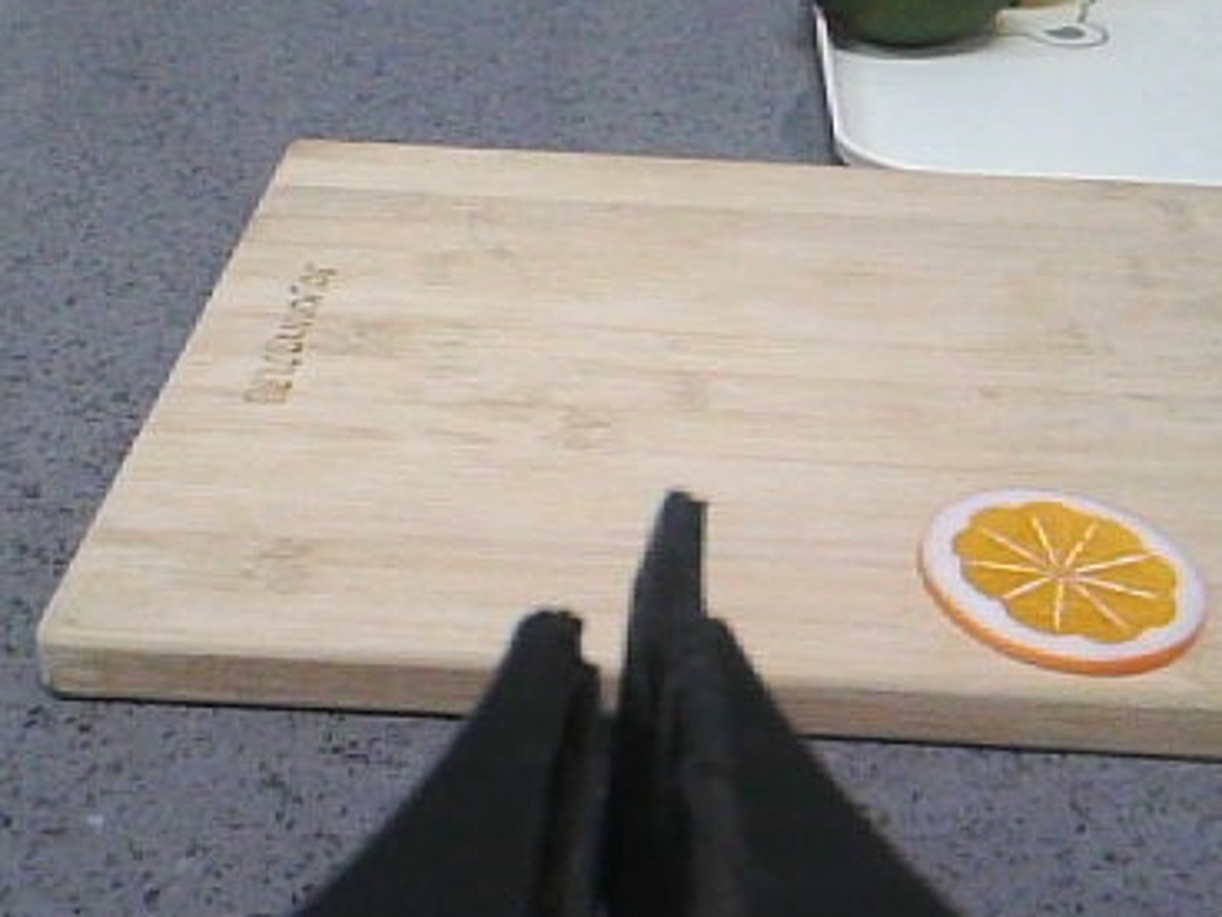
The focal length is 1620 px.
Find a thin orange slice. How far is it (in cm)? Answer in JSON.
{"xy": [1054, 576], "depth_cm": 34.4}
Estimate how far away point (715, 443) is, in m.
0.388
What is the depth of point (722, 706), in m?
0.103
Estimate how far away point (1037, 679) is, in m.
0.323
